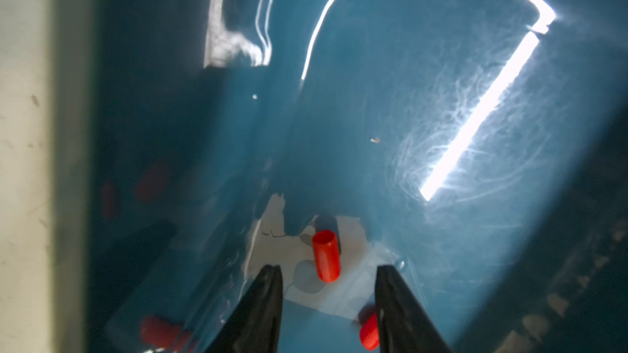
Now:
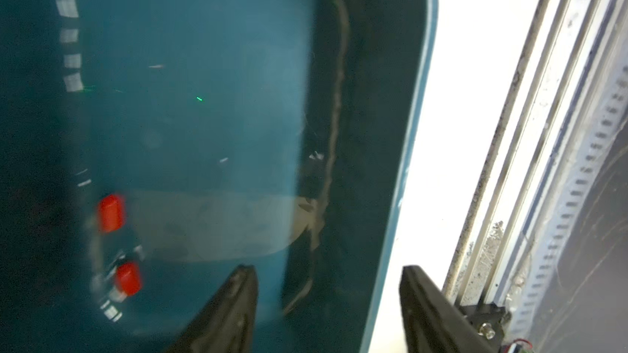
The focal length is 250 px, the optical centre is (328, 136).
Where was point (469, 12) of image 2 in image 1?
out of view
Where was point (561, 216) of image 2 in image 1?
out of view
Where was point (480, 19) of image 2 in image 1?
out of view
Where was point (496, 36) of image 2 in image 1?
out of view
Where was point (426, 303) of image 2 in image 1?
on the gripper
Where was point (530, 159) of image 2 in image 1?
out of view
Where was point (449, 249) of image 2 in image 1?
out of view
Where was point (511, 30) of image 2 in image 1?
out of view
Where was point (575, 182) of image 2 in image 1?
out of view
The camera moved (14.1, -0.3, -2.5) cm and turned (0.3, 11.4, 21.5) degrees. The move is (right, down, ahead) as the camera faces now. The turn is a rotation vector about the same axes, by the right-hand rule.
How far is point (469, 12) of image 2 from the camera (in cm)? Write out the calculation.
In image 1: out of view, so can't triangulate
Estimated depth ≈ 16.6 cm
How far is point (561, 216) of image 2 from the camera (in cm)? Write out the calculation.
In image 1: out of view, so can't triangulate
Estimated depth ≈ 23.8 cm
